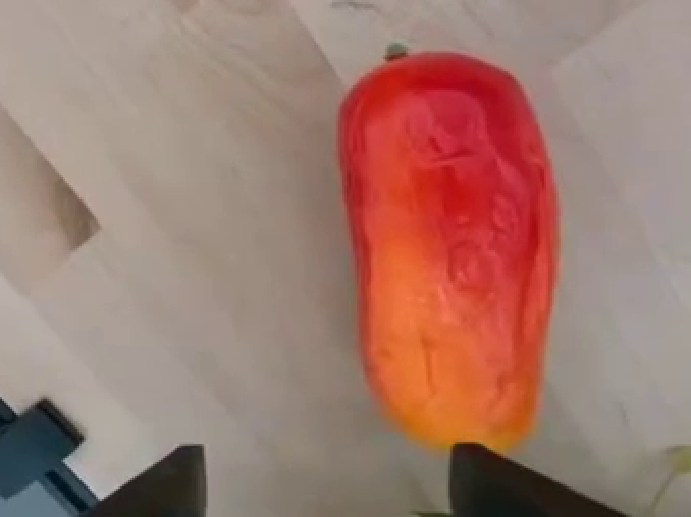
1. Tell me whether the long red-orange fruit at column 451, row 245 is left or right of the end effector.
right
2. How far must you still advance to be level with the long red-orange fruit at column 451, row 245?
6.4 cm
